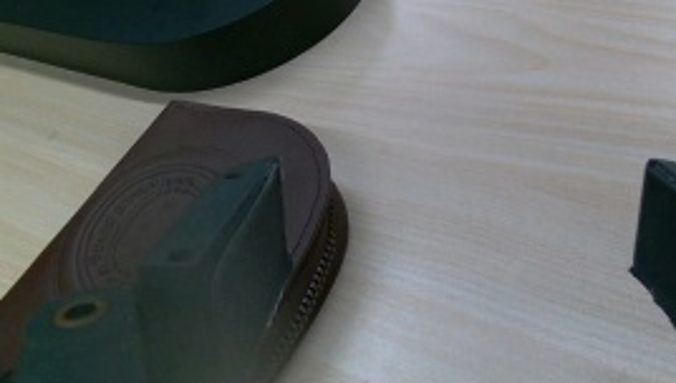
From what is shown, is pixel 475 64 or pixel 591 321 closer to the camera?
pixel 591 321

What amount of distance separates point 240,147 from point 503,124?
3.62 inches

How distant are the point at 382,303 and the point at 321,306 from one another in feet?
0.06

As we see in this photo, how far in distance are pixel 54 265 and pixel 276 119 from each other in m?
0.08

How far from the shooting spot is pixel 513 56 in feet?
0.69

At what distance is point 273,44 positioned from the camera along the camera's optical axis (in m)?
0.24

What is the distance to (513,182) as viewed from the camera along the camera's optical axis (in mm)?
178

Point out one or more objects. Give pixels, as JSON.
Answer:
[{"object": "brown zipped leather pouch", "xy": [150, 235]}]

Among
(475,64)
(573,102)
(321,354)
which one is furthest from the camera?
(475,64)

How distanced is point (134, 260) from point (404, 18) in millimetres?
151

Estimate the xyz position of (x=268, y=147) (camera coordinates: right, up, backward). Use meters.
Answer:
(-0.022, 0.014, -0.180)

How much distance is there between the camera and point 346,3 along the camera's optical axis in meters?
0.25

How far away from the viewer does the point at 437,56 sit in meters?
0.22

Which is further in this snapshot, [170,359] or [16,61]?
[16,61]

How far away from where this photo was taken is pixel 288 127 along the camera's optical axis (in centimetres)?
18.3

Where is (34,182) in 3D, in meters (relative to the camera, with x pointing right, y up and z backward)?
(-0.128, 0.004, -0.253)

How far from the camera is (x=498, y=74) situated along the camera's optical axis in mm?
206

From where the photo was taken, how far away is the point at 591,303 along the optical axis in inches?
5.86
